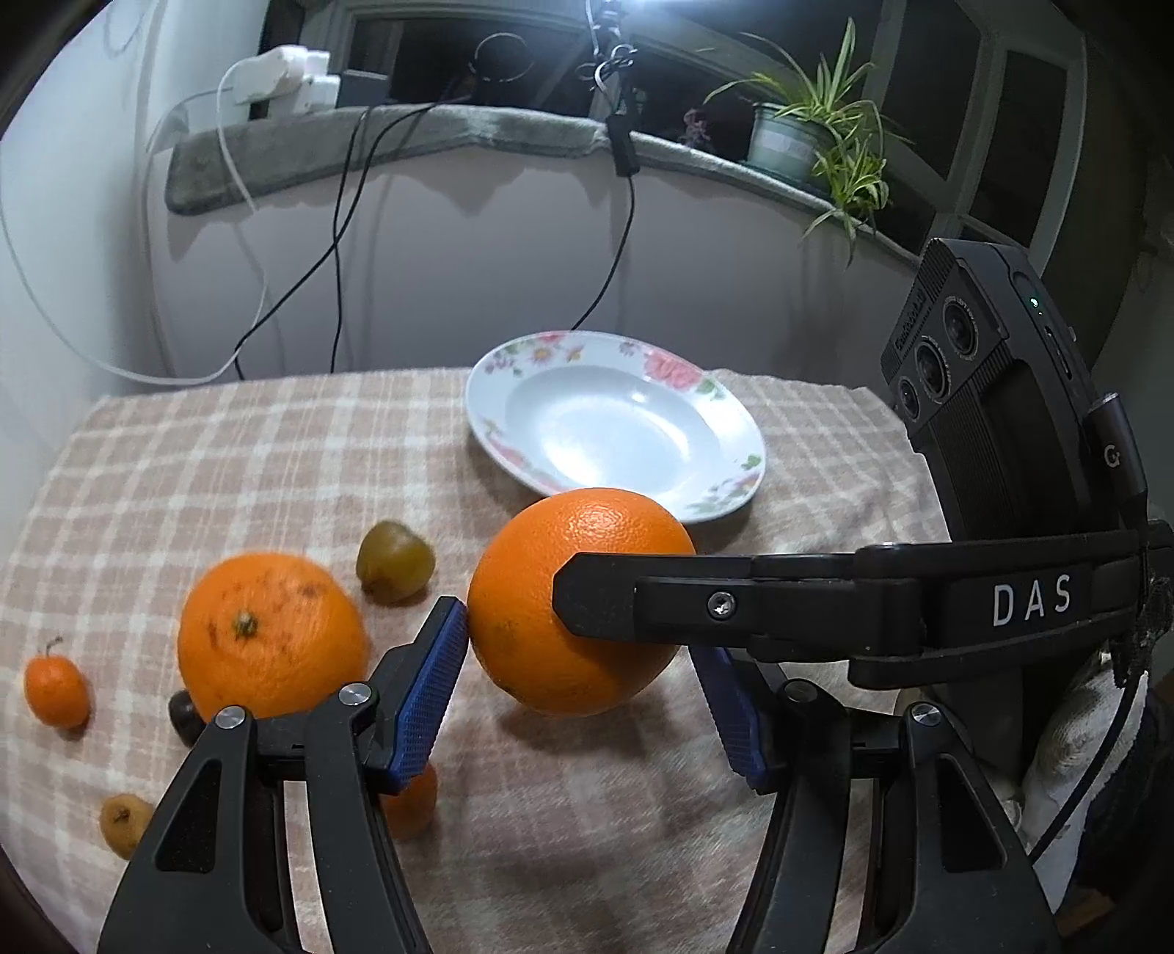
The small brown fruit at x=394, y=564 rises 2.4 cm from the tabletop.
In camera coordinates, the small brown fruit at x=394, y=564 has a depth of 16.4 cm.
